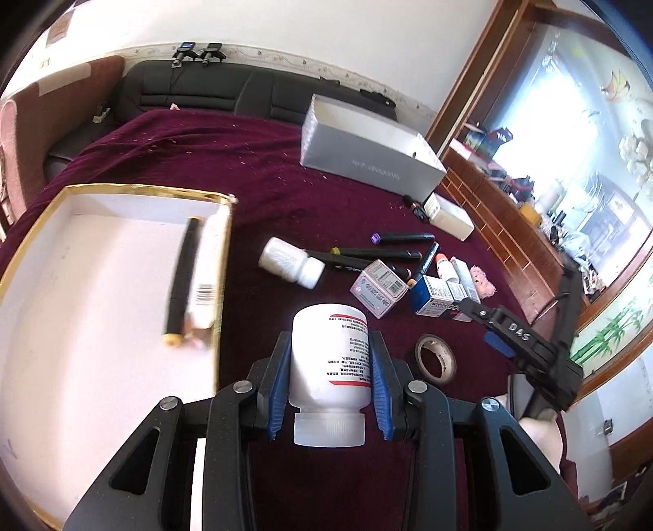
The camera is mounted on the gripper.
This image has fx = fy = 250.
### Where along the depth axis is the point at (214, 400), counting from the camera?
A) 44 millimetres
B) 67 millimetres
B)

### Estimate the distance that separates the point at (402, 131) and the point at (214, 400).
A) 351 millimetres
B) 660 millimetres
B)

### How far from the point at (313, 81) is the point at (289, 473)?
A) 840 millimetres
B) 1639 millimetres
B)

### How far does the camera sit from the point at (145, 265)?
A) 625 millimetres
B) 282 millimetres
C) 420 millimetres
D) 189 millimetres
D)

### the camera and the point at (190, 326) more than 360 millimetres apart?
A) No
B) Yes
A)

### What is the depth value of the point at (289, 473)?
A) 246 millimetres
B) 133 millimetres
B)

